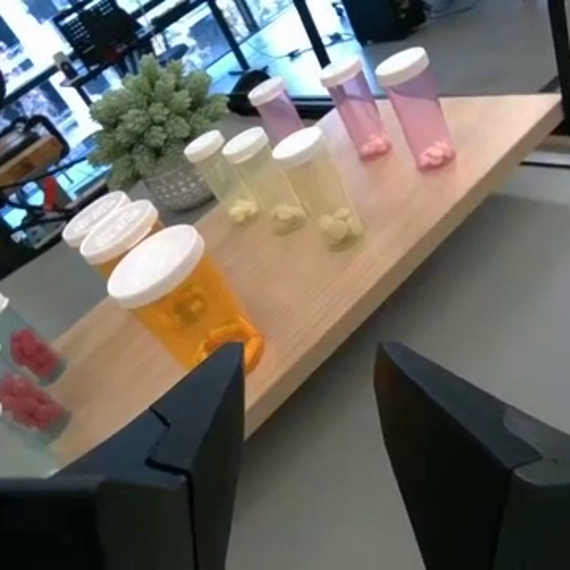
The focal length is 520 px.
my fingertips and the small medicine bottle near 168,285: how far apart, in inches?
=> 4 inches.
